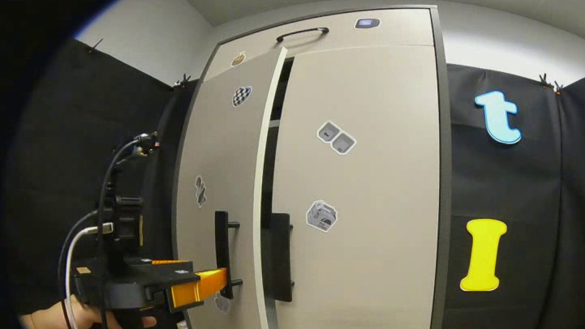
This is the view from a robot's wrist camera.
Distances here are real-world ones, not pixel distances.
1. If I drew a straight line from pixel x=228, y=48 to pixel x=204, y=173, how long would it be?
About 40.0 centimeters.
2. Relative to the camera, is pixel x=228, y=48 nearer than pixel x=204, y=173? Answer yes or no.
No
3. Are the camera and pixel x=442, y=201 separated by more than 50 centimeters? Answer yes or no.
No
4. Pixel x=216, y=161 is how far from the camera?
42.5 centimeters or so.
5. Distance of pixel x=368, y=45 from the lens?
Its depth is about 43.9 centimeters.
6. From the camera, how far is pixel x=577, y=291?
About 38.3 centimeters from the camera.
7. Estimate the camera's range to pixel x=277, y=177.
I'd say 40.9 centimeters.
